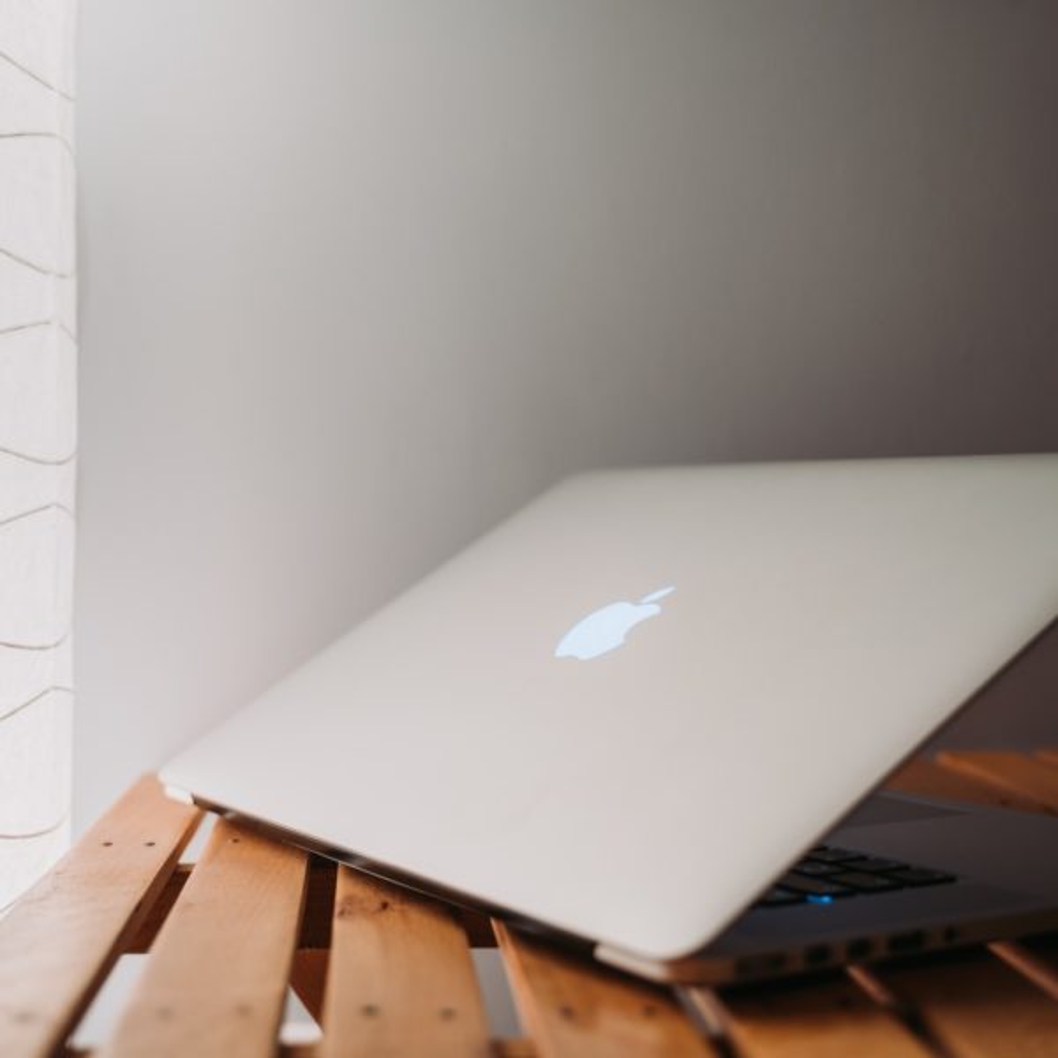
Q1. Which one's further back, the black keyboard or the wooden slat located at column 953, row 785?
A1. wooden slat

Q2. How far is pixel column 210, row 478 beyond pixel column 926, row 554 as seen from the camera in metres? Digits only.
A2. 0.49

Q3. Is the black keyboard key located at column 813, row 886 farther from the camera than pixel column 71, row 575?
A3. no

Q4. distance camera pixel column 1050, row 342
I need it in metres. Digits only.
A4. 1.46

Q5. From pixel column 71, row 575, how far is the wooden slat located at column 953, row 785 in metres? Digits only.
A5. 0.60

